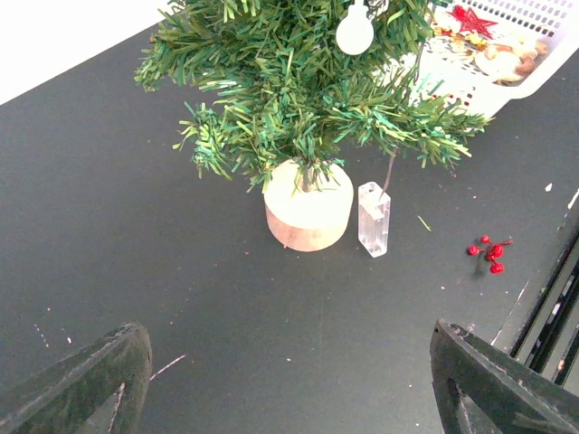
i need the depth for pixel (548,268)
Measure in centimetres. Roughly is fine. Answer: 38cm
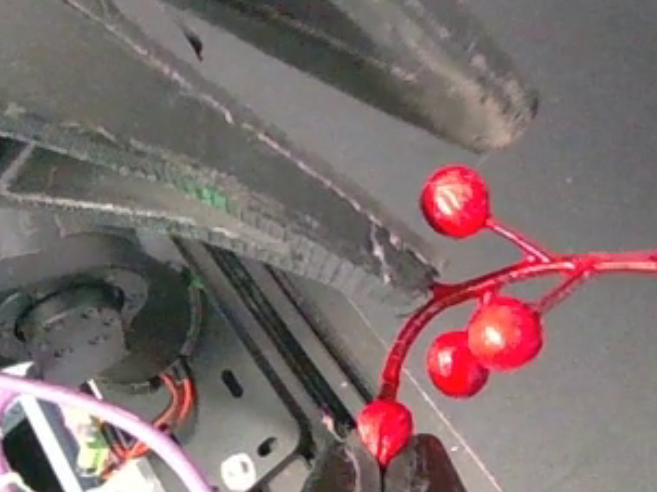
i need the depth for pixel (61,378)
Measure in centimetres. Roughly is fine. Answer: 35cm
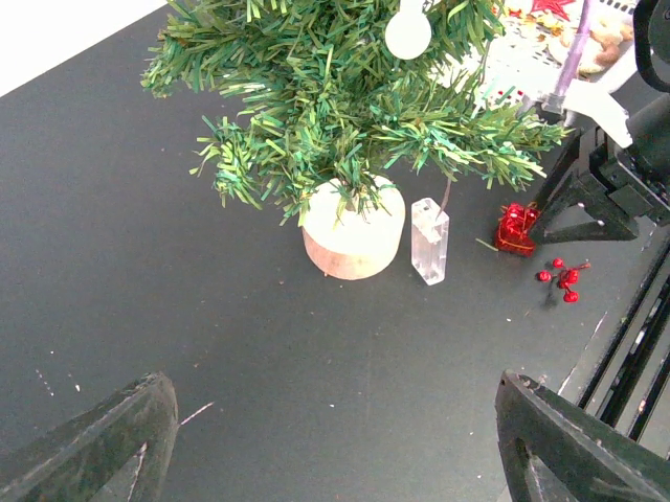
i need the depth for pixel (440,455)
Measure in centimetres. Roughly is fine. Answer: 32cm
